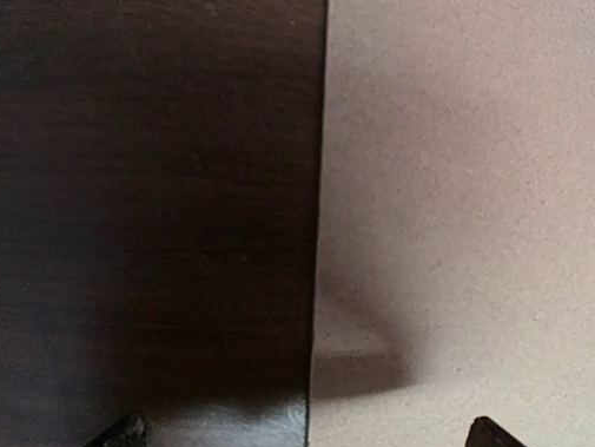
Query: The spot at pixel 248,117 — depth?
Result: The range from the camera to the spot at pixel 248,117 is 0.088 m.
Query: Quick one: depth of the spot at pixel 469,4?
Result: In this image, the depth of the spot at pixel 469,4 is roughly 0.094 m.
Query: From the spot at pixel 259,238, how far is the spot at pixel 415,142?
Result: The real-world distance between the spot at pixel 259,238 and the spot at pixel 415,142 is approximately 0.046 m.
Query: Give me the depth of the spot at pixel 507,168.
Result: The spot at pixel 507,168 sits 0.103 m from the camera.
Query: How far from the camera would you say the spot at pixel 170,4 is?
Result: The depth at the spot at pixel 170,4 is 0.080 m.
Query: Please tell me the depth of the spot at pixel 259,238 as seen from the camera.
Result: The depth of the spot at pixel 259,238 is 0.092 m.
